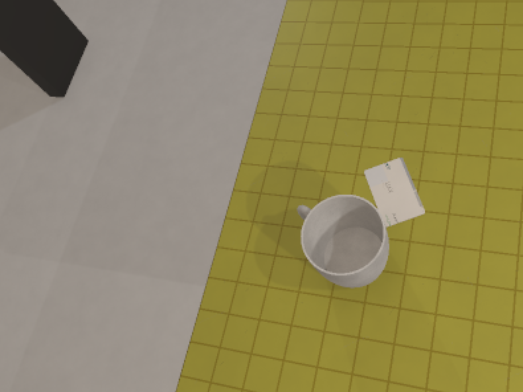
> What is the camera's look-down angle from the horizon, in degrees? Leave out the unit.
60
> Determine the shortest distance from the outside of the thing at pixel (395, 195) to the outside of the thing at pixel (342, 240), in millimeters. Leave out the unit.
14
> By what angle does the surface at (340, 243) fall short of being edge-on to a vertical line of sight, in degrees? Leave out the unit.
90
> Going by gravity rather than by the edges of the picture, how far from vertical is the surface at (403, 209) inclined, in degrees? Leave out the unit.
90
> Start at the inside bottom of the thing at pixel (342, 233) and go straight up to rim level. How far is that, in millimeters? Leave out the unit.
78
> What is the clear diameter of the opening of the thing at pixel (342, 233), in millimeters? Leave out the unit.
93
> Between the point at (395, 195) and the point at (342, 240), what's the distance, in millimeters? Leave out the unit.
90
